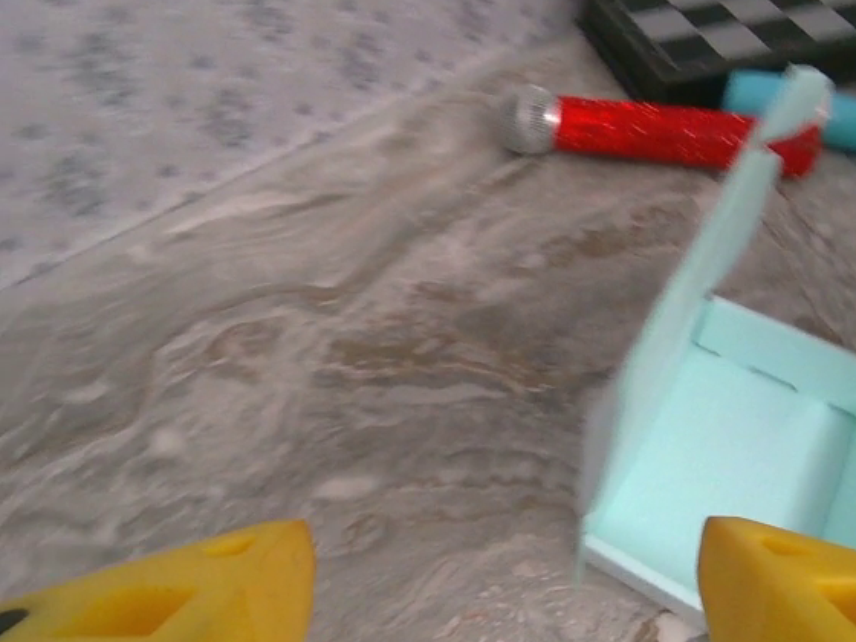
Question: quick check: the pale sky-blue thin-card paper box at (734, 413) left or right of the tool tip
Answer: right

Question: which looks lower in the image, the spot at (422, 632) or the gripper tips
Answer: the spot at (422, 632)

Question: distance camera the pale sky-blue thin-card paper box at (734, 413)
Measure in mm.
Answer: around 336 millimeters

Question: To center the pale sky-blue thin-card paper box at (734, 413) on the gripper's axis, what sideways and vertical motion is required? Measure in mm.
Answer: right: 131 millimeters, down: 116 millimeters

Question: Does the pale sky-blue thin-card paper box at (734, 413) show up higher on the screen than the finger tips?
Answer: yes

